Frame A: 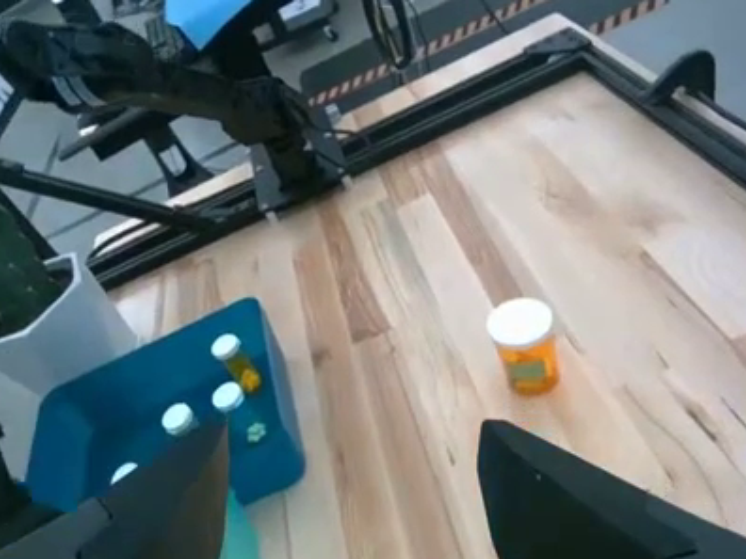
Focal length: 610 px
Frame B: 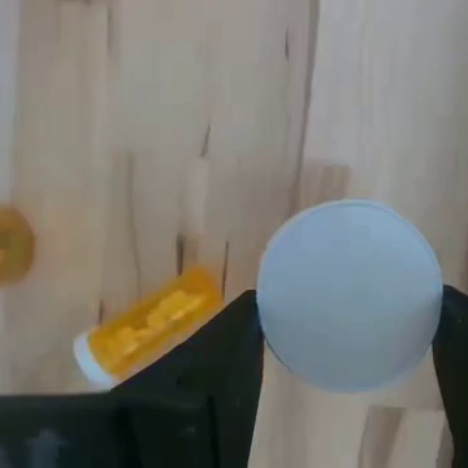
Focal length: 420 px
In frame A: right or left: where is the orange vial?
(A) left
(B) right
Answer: (B) right
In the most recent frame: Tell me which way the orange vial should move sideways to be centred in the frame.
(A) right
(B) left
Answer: (A) right
